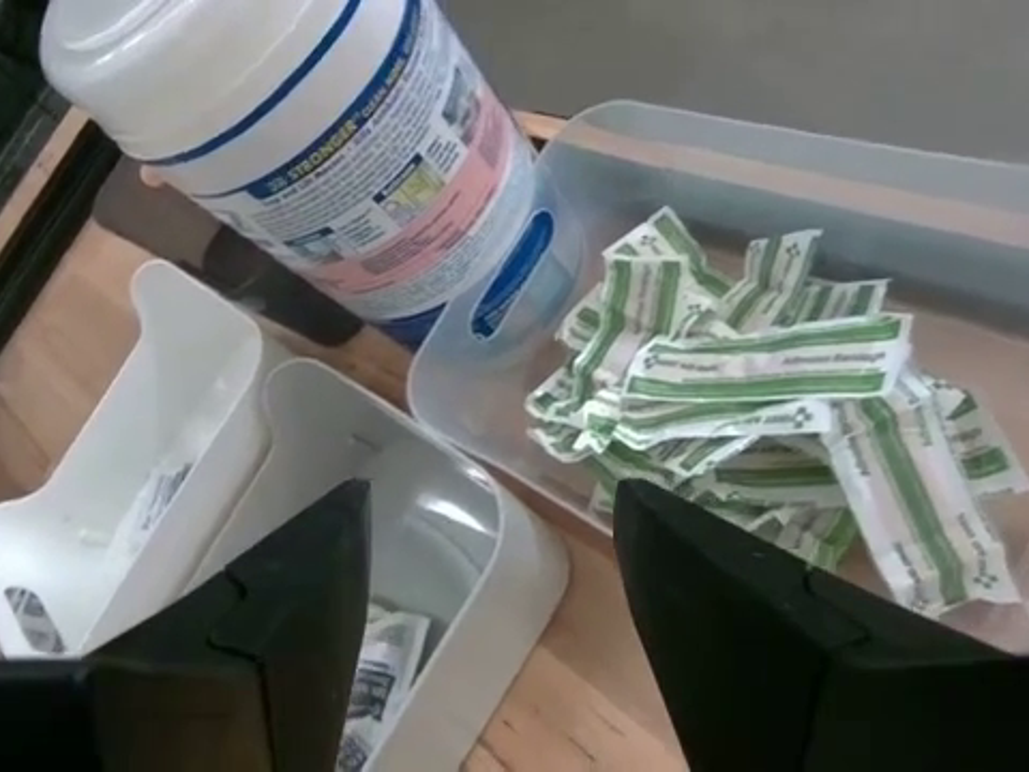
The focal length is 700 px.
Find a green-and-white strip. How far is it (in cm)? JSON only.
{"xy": [822, 361], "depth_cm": 20.4}
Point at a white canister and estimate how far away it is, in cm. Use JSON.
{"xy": [311, 114], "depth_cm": 19.3}
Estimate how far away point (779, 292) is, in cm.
24.6
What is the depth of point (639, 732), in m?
0.24
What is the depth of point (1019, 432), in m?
0.22
